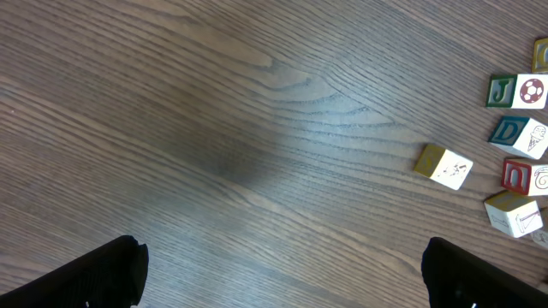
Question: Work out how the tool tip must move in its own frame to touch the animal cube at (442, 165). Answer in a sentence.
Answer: In the end effector's own frame, reaching the animal cube at (442, 165) takes a move of 0.151 m right, 0.046 m down and 0.150 m forward.

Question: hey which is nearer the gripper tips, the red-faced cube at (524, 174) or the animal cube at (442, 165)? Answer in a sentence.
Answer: Closer one's the animal cube.

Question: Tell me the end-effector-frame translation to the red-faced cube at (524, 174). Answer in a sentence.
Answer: The gripper should go 0.240 m right, 0.061 m down and 0.159 m forward.

